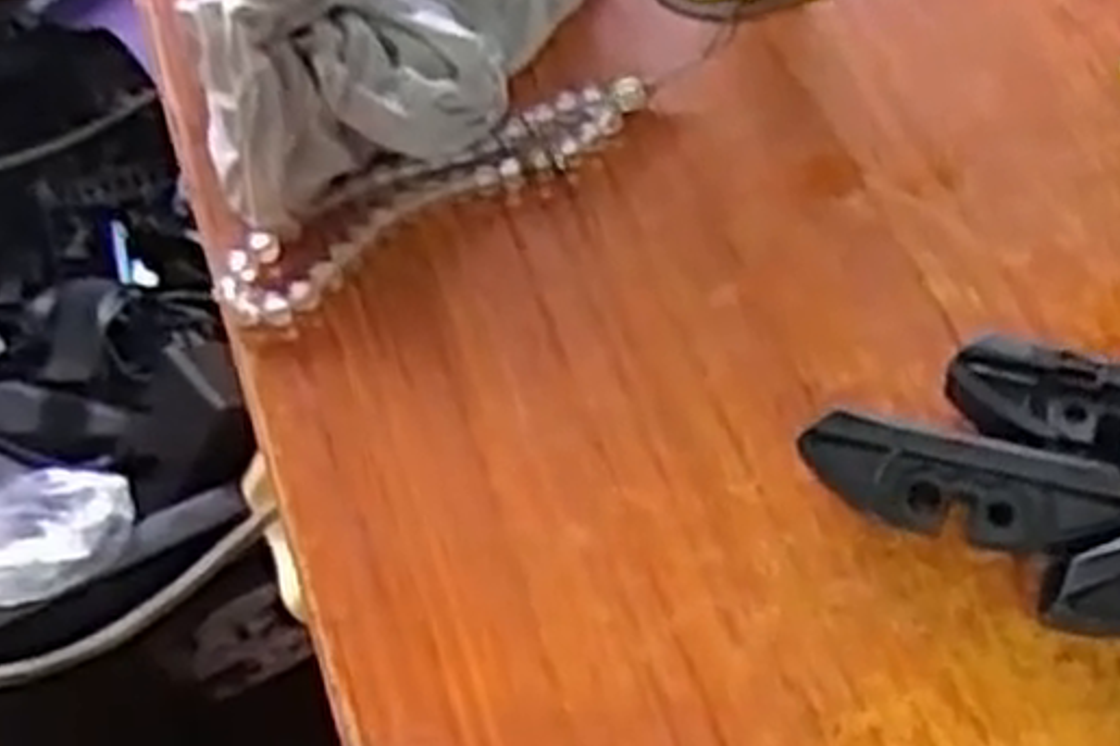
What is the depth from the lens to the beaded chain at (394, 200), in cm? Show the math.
Edge pixels: (222, 306), (635, 75)
Physical size across the view ≈ 11.8 cm
Size in the image = √((635 − 222)² + (306 − 75)²) = 473 px
Focal length ≈ 1650 px
Distance = focal length × physical size ÷ size in the image = 1650 × 11.8 ÷ 473 = 41.2 cm
